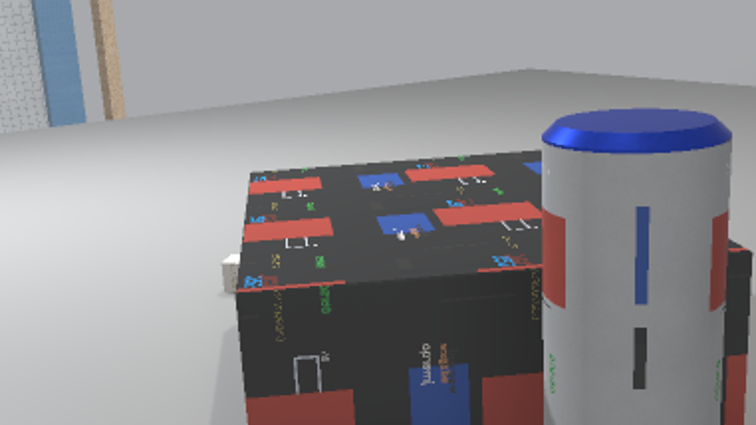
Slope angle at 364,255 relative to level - 0 deg
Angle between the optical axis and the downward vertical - 76 deg
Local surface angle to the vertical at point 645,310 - 0 deg
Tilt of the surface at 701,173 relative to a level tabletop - 90 deg
